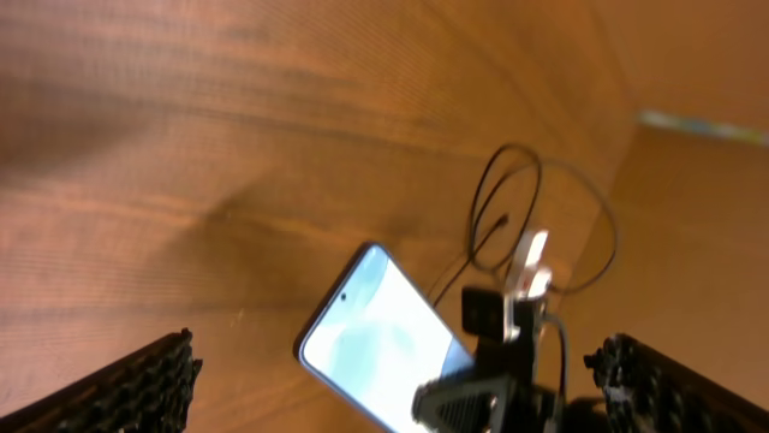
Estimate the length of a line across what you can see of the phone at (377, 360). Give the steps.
Physical size ≈ 7.4 cm
Endpoints: (348, 400), (424, 298)
Apparent size = √((424 − 348)² + (400 − 298)²) = 127 px
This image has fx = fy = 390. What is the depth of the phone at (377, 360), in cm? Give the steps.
Distance = focal length × physical size / apparent size = 390 × 7.4 / 127 = 22.7 cm
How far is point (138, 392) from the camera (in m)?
0.08
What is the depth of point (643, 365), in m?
0.08
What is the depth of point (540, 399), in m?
0.27
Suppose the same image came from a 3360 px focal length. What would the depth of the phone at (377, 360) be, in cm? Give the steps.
Distance = focal length × physical size / apparent size = 3360 × 7.4 / 127 = 195.8 cm
